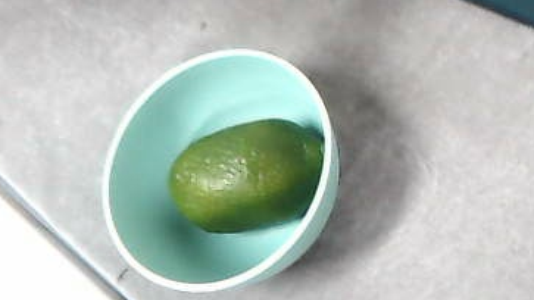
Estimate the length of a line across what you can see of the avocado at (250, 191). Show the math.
Real size ≈ 5.1 cm
Opposite edges: (239, 125), (257, 228)
Size in pixels = sqrt((257 - 239)^2 + (228 - 125)^2) = 105 px
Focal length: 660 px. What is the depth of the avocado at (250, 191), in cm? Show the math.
Depth = focal length * real size / size in pixels = 660 * 5.1 / 105 = 32.1 cm
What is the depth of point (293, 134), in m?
0.319
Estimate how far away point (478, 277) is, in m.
0.309
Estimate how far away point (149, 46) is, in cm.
42.3
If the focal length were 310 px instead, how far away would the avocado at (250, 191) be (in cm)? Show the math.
Depth = focal length * real size / size in pixels = 310 * 5.1 / 105 = 15.1 cm
